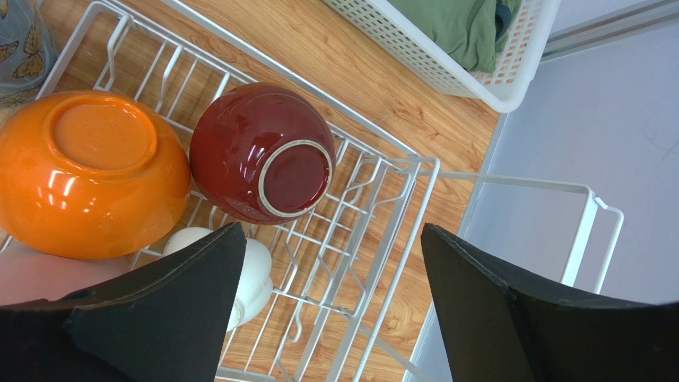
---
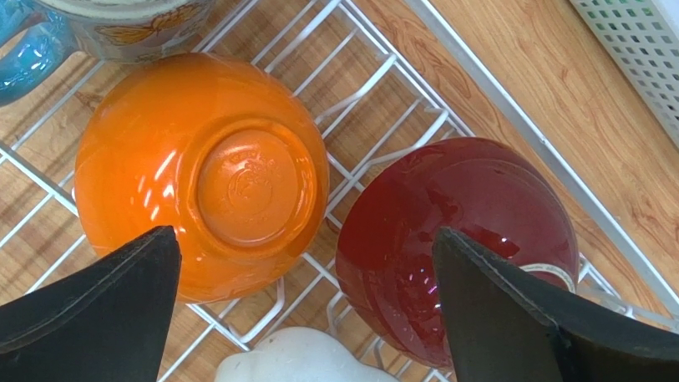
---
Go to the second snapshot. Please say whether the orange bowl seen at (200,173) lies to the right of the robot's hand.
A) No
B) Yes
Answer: A
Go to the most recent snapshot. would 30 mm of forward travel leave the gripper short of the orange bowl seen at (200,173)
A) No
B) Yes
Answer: B
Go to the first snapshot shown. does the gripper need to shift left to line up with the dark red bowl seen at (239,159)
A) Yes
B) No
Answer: A
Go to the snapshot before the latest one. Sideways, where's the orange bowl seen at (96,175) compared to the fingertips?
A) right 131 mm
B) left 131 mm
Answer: B
